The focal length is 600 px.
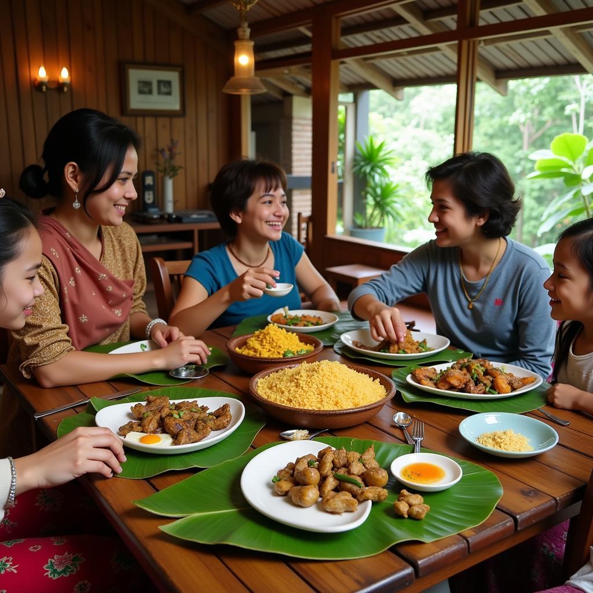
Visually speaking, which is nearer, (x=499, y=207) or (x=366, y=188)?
(x=499, y=207)

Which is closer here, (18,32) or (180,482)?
(180,482)

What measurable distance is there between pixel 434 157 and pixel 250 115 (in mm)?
2621

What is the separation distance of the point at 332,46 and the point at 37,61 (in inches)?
107

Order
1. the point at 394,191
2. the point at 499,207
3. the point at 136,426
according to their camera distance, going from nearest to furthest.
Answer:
1. the point at 136,426
2. the point at 499,207
3. the point at 394,191

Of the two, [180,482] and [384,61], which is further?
[384,61]

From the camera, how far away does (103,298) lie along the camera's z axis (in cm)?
201

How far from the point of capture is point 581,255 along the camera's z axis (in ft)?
5.00

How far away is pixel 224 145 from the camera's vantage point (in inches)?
271

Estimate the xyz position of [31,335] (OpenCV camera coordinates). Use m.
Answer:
(-0.71, 0.11, 1.63)

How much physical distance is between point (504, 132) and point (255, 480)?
7.43 m

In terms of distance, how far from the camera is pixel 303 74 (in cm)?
635

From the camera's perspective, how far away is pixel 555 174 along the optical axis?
4.41 m

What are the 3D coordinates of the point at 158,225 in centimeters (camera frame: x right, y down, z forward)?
(-132, -68, 580)

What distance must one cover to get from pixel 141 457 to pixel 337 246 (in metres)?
4.37

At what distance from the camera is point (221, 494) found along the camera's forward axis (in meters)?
1.06

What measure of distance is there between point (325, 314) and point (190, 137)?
489cm

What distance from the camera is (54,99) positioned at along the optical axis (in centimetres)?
568

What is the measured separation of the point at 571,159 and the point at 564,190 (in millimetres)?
3031

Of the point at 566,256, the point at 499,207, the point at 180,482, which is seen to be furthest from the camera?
the point at 499,207

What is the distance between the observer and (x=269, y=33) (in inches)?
228

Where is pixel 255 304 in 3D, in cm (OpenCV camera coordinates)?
(-17, 3, 245)

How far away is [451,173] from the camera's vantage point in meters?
2.01
